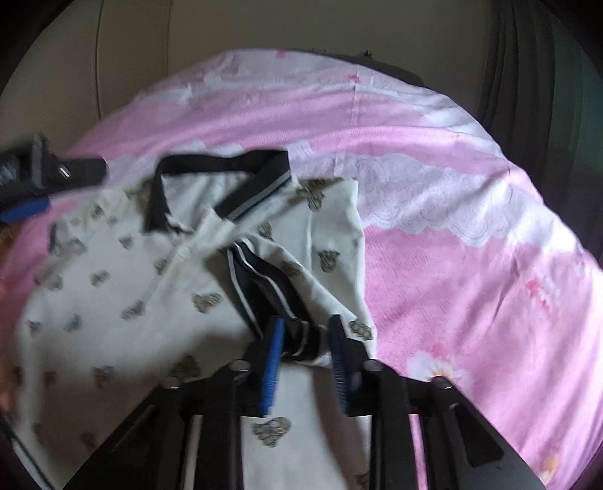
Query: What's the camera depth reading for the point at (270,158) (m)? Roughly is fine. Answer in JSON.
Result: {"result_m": 0.24}
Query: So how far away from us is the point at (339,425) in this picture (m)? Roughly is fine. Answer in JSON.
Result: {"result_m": 0.11}
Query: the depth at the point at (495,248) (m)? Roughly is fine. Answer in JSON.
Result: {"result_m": 0.19}
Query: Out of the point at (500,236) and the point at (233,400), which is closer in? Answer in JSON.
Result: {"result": "point at (233,400)"}
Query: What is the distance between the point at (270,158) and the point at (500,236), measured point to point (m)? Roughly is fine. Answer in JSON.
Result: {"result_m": 0.28}
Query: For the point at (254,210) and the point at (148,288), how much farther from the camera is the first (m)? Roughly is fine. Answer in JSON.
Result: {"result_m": 0.06}
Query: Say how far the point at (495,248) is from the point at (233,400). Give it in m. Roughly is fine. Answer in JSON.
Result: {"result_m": 0.27}
